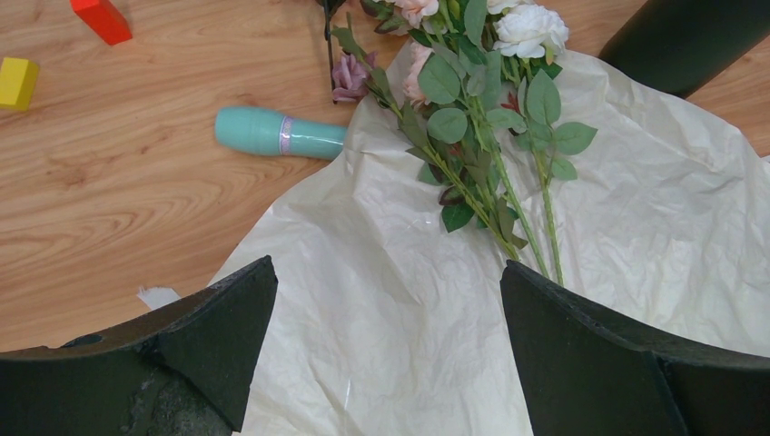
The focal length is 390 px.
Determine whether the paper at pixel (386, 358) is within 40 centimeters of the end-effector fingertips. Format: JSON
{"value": true}

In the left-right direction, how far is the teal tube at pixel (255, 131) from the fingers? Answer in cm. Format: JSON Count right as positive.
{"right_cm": -12.3}

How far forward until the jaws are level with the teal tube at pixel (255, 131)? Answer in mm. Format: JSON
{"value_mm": 207}

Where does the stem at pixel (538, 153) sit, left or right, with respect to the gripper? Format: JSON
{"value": "right"}

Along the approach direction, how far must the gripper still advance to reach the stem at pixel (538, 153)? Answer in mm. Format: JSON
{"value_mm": 205}

